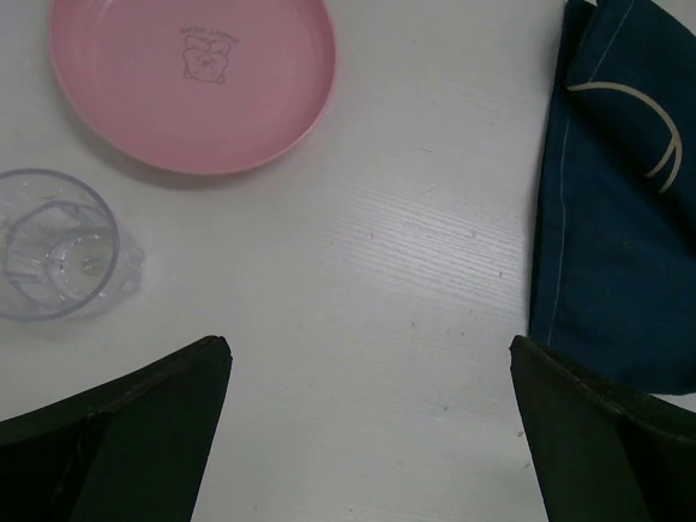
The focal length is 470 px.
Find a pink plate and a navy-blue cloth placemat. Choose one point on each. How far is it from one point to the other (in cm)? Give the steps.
Pink plate: pixel (198, 87), depth ≈ 36.1 cm
Navy-blue cloth placemat: pixel (649, 285), depth ≈ 43.4 cm
Offset across the image ≈ 41.9 cm
Depth offset = 43.4 - 36.1 = 7.3 cm
Total distance = √(offset across the image² + depth offset²) = √(41.9² + 7.3²) = 42.5 cm
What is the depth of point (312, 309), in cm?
36.7
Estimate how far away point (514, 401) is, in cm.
39.8
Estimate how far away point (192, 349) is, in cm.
12.8
